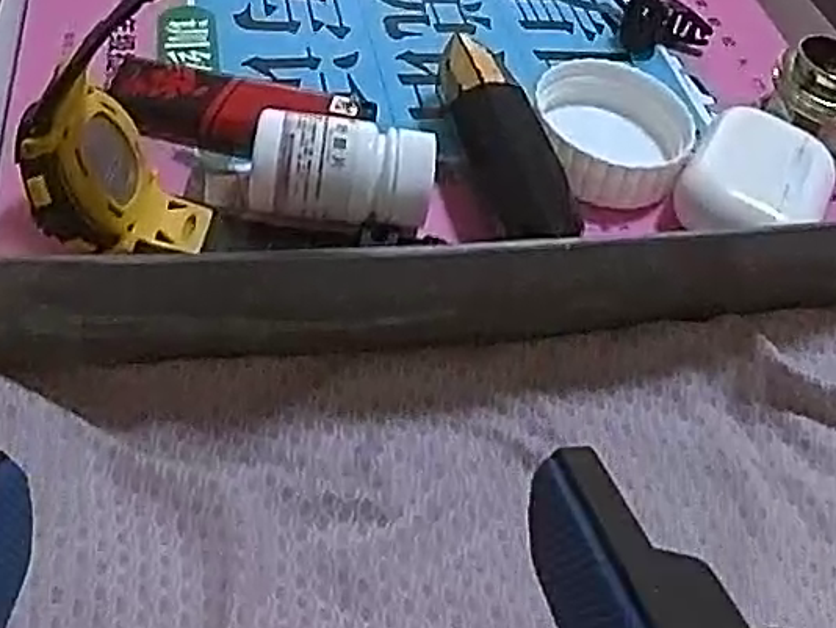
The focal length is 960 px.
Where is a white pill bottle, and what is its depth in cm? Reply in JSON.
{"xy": [338, 158], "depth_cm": 23.9}
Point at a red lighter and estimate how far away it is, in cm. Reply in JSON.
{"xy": [201, 101], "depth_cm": 27.5}
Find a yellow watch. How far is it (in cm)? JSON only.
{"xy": [99, 166], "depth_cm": 23.1}
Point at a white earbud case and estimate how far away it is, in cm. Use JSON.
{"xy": [753, 174], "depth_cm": 24.9}
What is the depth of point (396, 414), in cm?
23.0
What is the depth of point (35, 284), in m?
0.208
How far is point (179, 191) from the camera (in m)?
0.261
